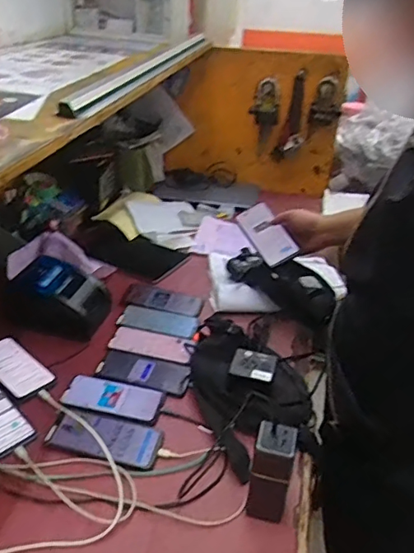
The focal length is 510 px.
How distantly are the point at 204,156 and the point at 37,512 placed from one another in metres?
1.39

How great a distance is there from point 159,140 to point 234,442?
1276mm

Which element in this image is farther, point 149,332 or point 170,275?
point 170,275

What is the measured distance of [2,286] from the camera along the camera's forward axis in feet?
3.49

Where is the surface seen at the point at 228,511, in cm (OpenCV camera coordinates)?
(2.8, 31.8, 68.6)

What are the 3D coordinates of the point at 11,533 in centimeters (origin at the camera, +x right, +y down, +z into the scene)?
(-24.6, 32.4, 61.7)

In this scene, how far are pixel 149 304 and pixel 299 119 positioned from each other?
2.972ft

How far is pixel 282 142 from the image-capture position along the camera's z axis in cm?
170.0

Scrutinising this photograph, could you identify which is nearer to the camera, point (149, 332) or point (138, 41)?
point (149, 332)

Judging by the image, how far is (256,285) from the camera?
1.14m

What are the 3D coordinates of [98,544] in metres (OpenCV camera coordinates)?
(-0.137, 0.337, 0.624)

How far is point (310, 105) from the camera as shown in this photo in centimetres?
166.5

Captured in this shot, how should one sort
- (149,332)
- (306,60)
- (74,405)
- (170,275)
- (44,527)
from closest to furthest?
(44,527) < (74,405) < (149,332) < (170,275) < (306,60)

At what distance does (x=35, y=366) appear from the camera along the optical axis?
888 millimetres

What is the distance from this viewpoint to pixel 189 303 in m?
1.14

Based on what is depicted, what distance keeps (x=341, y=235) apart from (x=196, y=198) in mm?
658

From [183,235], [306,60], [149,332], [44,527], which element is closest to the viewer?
[44,527]

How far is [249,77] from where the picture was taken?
1630 millimetres

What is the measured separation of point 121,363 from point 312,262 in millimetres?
631

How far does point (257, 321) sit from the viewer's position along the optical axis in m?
1.06

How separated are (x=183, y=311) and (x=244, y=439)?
0.38 metres

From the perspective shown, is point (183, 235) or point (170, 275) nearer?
point (170, 275)

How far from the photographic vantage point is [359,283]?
2.488 ft
